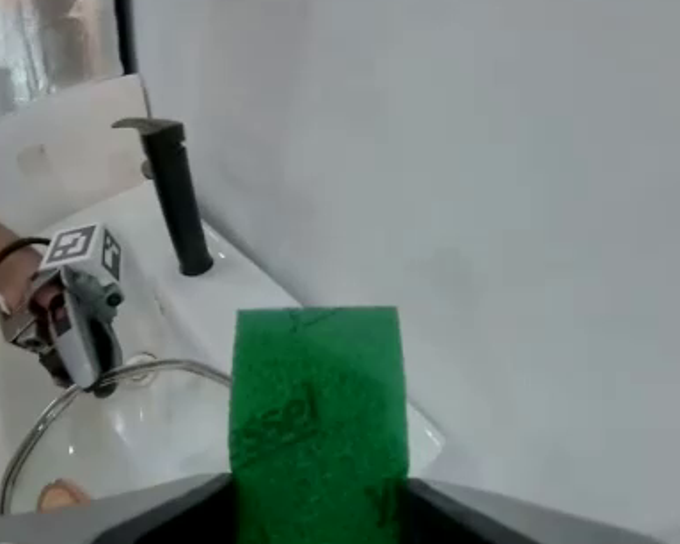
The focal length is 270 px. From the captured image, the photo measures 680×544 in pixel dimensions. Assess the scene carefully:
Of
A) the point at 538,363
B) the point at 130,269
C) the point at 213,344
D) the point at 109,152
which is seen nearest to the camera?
the point at 538,363

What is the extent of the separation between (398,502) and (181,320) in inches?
11.01

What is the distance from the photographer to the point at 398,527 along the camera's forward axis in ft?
0.234

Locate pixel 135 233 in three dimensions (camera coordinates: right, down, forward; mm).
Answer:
(-321, -76, 369)

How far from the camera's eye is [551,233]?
0.117m

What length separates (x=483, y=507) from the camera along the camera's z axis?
57 millimetres

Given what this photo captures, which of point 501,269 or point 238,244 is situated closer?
point 501,269

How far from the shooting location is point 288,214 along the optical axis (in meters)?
0.269

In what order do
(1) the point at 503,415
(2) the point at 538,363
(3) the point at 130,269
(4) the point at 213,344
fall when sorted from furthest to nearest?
(3) the point at 130,269 → (4) the point at 213,344 → (1) the point at 503,415 → (2) the point at 538,363

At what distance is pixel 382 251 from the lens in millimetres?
203

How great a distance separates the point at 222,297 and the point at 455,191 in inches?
10.02

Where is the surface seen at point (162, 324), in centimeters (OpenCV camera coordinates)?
(-23.9, 6.2, 31.2)

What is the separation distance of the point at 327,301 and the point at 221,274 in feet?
0.473

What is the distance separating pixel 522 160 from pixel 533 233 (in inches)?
1.41

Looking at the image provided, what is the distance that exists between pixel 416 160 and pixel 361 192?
5.0cm

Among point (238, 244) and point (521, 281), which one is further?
point (238, 244)

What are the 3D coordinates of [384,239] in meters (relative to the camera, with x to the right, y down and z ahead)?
(0.032, -0.024, 0.198)

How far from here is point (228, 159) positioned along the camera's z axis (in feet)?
1.027

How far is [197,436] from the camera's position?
24.2 centimetres

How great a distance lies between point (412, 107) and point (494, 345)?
151 millimetres

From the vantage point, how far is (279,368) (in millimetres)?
97

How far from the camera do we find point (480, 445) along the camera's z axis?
176 millimetres
